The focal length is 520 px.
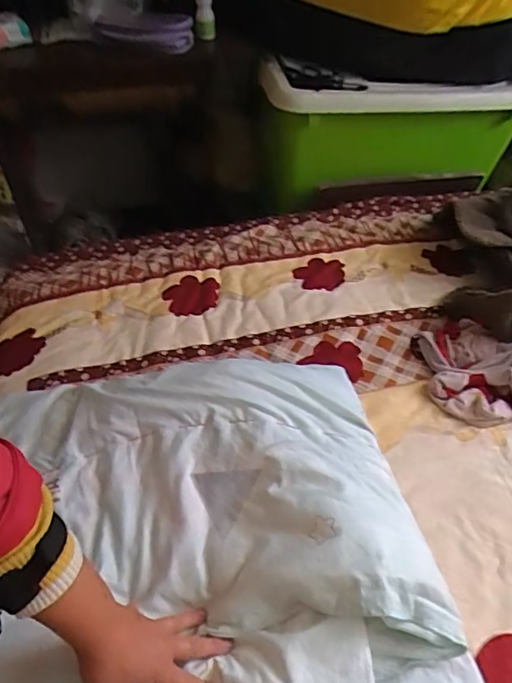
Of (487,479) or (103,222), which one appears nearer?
(487,479)

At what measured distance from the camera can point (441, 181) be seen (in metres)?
1.33

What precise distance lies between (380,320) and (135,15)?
0.77 m

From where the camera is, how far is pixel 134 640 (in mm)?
469

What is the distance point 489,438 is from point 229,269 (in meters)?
0.58

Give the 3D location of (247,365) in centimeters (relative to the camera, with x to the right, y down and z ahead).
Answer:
(-1.2, 3.5, 74.7)

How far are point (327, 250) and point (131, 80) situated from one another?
0.52 m

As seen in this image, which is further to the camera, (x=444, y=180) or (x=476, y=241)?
(x=444, y=180)

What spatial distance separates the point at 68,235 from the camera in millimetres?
1587

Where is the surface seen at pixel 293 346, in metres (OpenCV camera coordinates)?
(0.068, 0.009, 0.952)

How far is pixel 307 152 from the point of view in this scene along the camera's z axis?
1174 mm

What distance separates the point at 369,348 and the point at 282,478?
404 mm

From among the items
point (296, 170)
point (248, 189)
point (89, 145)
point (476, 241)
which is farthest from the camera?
point (89, 145)

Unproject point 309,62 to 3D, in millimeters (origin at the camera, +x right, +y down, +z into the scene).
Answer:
(121, -632, 1196)

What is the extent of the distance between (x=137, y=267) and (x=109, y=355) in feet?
0.81

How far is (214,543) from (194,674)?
0.14m

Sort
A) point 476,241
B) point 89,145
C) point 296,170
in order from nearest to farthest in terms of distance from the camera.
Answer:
point 476,241, point 296,170, point 89,145

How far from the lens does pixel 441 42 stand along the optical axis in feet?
3.80

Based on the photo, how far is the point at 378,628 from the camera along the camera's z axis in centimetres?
57.7

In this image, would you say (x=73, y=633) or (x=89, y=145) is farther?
(x=89, y=145)

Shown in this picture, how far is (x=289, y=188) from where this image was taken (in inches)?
53.00

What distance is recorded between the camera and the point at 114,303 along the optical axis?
0.99 meters

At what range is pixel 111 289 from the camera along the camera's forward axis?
100.8cm
